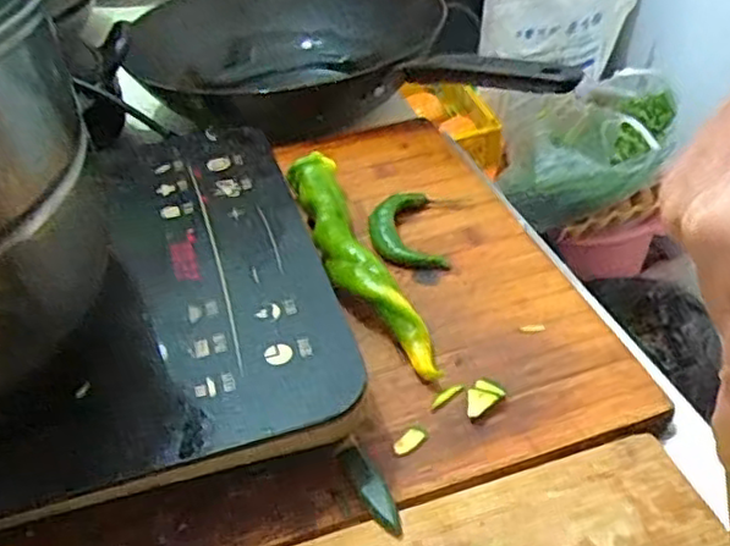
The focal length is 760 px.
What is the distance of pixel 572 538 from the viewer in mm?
348

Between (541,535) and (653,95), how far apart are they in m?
1.21

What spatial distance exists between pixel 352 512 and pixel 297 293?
12.1 cm

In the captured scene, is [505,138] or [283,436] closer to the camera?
[283,436]

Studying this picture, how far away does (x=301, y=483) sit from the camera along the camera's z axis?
384 mm

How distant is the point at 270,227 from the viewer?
0.48 m

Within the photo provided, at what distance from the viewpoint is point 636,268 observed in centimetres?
157.5

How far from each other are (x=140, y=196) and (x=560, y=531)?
331 mm

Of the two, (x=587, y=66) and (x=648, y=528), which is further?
(x=587, y=66)

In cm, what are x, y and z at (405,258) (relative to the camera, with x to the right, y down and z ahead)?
(2.7, -1.0, 51.6)

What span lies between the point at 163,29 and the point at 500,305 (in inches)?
20.65

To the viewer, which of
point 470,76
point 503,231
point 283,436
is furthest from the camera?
point 470,76

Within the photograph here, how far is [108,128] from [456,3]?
1.32 m

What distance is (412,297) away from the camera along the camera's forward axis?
1.635 feet

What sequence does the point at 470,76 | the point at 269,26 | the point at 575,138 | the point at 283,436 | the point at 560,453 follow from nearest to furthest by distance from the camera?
the point at 283,436, the point at 560,453, the point at 470,76, the point at 269,26, the point at 575,138

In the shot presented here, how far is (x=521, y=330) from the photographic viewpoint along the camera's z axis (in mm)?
462

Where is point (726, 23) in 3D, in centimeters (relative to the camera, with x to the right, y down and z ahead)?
(77.2, -53.2, 161.7)

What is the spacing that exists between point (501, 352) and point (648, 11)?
1.33m

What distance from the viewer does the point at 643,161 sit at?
1.19 m

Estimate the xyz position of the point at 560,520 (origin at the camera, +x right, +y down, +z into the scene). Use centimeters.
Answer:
(9.1, 11.6, 35.5)

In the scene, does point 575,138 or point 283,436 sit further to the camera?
point 575,138

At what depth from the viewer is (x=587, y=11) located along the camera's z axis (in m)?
1.47

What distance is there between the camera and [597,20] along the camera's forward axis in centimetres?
148.6
